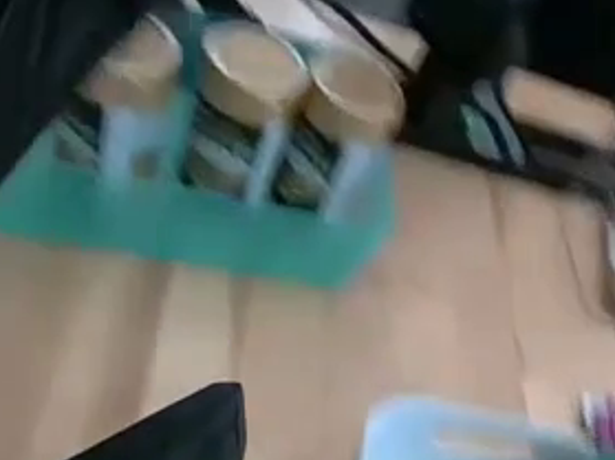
The estimated length of the tan-lidded spice jar at <254, 75> is 9.7 centimeters.
The tan-lidded spice jar at <254, 75> has a width of 5.2 centimeters.
Straight-line distance, the tan-lidded spice jar at <254, 75> to the white tray at <450, 458>: 22.8 centimeters.
